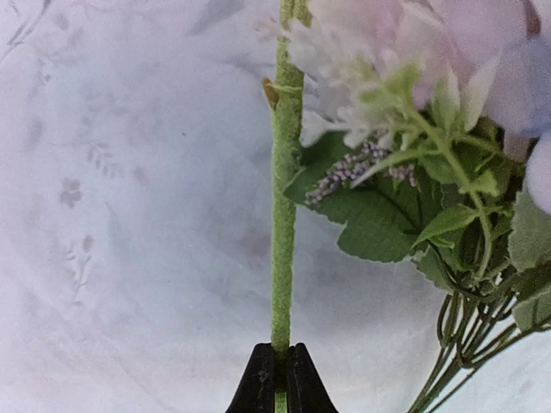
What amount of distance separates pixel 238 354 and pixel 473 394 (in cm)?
13.8

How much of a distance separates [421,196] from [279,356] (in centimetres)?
6.5

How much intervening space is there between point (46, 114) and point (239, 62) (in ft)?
0.391

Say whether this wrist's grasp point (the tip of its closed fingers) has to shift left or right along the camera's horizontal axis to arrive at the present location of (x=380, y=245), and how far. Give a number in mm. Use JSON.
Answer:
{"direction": "right", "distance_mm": 32}

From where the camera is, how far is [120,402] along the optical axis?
0.133 meters

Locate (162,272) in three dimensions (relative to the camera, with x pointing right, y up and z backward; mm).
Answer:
(-53, -31, -127)

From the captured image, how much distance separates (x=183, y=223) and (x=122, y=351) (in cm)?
8.4

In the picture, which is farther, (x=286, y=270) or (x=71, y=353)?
(x=71, y=353)

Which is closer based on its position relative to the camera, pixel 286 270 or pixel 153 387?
pixel 286 270

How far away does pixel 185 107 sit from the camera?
12.3 centimetres

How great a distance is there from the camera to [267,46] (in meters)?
0.120

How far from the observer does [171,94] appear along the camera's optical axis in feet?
0.406

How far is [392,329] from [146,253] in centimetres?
11.9

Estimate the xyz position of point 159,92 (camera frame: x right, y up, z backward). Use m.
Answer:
(-0.055, 0.053, -0.124)

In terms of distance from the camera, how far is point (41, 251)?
132 mm

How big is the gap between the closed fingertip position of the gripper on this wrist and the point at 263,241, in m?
0.048

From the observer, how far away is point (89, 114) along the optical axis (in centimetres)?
12.7

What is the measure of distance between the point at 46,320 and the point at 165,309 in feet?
0.309

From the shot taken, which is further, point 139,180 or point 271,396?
point 139,180

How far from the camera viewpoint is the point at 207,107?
12.3 cm

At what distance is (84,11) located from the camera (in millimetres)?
126

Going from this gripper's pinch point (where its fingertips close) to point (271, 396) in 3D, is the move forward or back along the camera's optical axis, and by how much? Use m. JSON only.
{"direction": "back", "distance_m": 0.026}

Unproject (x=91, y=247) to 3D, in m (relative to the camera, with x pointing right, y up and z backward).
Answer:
(-0.095, -0.022, -0.130)

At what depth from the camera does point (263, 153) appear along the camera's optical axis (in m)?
0.122

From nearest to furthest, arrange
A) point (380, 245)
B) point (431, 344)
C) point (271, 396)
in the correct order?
point (271, 396)
point (380, 245)
point (431, 344)

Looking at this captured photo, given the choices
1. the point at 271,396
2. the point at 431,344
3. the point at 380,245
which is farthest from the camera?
the point at 431,344

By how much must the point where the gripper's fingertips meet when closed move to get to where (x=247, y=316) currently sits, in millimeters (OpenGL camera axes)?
(-14, 3, -31)
